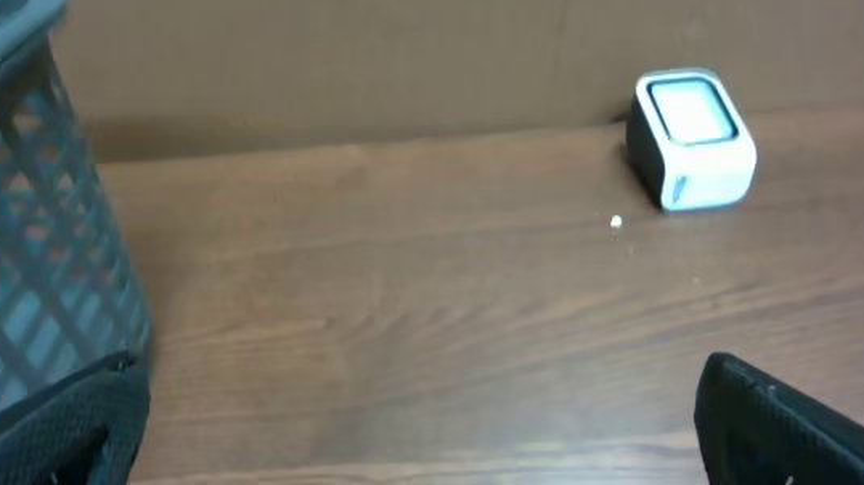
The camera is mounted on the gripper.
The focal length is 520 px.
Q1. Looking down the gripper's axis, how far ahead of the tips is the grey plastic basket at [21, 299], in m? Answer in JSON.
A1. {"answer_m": 0.123}

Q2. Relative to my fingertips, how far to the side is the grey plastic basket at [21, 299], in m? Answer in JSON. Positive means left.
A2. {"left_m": 0.183}

